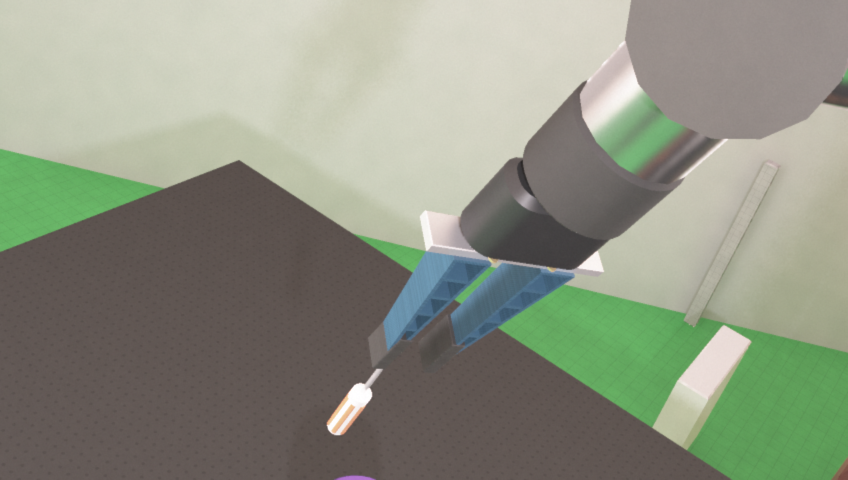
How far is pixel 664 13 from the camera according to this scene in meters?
0.316

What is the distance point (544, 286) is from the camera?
0.479m

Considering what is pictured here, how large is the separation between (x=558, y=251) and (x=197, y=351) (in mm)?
693

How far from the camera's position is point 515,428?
1.063 meters

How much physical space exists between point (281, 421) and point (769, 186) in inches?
83.15

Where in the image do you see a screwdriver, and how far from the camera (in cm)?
[351,406], 57.9 cm

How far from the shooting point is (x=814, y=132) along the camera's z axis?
2.674m

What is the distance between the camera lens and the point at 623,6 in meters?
2.510

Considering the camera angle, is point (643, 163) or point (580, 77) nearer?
point (643, 163)

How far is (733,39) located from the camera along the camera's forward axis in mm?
309

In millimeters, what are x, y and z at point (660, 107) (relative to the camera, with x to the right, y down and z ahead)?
(83, -47, 330)

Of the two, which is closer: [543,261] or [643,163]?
[643,163]

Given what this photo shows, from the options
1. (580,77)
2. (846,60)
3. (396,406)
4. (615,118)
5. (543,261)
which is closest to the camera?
(846,60)

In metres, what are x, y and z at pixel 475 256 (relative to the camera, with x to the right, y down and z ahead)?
(0.024, 0.008, 0.438)

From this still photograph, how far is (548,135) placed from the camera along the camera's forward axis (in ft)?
1.286

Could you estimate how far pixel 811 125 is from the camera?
2663mm

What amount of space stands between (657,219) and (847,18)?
8.677 feet

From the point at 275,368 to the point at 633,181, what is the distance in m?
0.741
